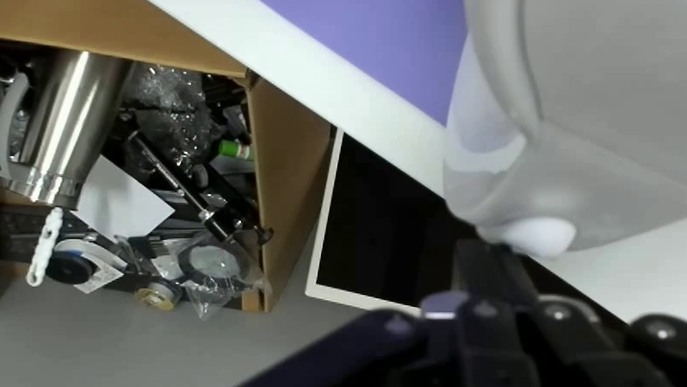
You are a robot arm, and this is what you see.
Which one is deeper in the image, the point at [46, 198] or the point at [318, 204]?
point at [318, 204]
Which one is deeper in the image, the small white knob at [544, 237] or the point at [672, 265]?
point at [672, 265]
Which one is deeper in the image, the point at [532, 74] or the point at [87, 228]?
point at [87, 228]
Which one is deeper in the image, the point at [552, 90] or the point at [61, 251]?
point at [61, 251]
